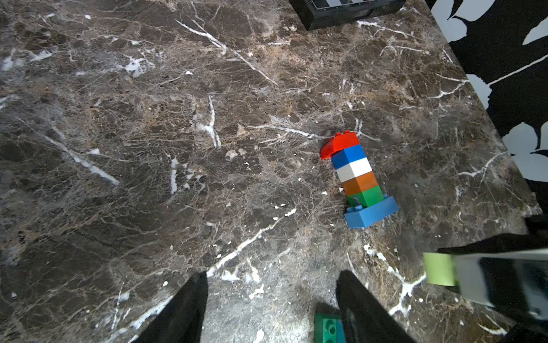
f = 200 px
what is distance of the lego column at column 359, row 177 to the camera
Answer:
Roughly 27.3cm.
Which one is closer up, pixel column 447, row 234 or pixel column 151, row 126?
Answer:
It looks like pixel column 151, row 126 is nearer.
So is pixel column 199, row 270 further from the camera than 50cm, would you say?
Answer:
No.
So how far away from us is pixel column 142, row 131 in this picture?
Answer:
I'd estimate 23.2cm.
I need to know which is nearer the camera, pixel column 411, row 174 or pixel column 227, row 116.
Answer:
That's pixel column 227, row 116.
